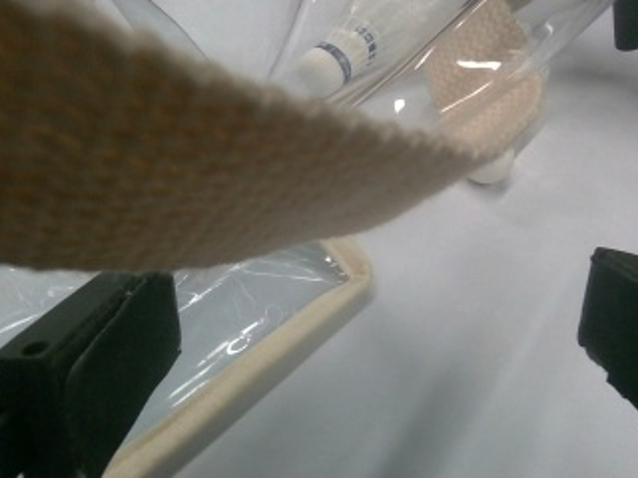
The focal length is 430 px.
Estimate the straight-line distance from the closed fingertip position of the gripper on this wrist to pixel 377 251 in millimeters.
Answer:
73

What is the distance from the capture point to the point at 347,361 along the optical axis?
0.493 ft

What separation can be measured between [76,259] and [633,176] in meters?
0.288

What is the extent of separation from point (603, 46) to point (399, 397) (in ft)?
1.221

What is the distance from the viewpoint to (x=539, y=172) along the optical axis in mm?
234

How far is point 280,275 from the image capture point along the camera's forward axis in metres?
0.167

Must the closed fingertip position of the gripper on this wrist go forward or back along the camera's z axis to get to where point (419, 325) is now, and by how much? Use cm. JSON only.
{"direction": "forward", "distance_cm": 5.0}

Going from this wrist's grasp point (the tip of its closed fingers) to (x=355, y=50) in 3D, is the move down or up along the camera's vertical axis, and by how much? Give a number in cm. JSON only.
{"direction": "up", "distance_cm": 12.1}

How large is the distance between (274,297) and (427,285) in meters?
0.063

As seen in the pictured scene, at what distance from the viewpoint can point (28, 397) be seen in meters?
0.056

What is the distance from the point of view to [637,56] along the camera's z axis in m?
0.350

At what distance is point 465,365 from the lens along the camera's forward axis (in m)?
0.153

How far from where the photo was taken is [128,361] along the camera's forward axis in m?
0.071

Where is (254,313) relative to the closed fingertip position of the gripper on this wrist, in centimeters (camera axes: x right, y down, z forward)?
(-3.7, 1.9, 4.3)

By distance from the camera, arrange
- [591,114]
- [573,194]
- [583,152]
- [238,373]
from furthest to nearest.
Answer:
[591,114], [583,152], [573,194], [238,373]

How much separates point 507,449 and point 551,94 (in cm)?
25.2

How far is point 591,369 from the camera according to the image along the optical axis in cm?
15.7

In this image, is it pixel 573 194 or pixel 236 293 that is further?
pixel 573 194

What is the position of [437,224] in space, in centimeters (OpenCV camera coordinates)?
(5.5, -0.7, 20.0)

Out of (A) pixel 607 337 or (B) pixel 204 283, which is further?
(B) pixel 204 283

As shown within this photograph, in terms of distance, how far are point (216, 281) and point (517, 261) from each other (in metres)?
0.129

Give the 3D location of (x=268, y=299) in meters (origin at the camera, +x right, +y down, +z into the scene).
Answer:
(-0.019, 0.022, 0.160)

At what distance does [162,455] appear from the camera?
0.387 feet

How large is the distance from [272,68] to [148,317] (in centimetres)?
23.2

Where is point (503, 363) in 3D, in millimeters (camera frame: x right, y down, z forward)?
(67, 46, 155)

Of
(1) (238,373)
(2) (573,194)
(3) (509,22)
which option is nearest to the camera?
(3) (509,22)

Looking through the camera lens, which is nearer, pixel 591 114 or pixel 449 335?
pixel 449 335
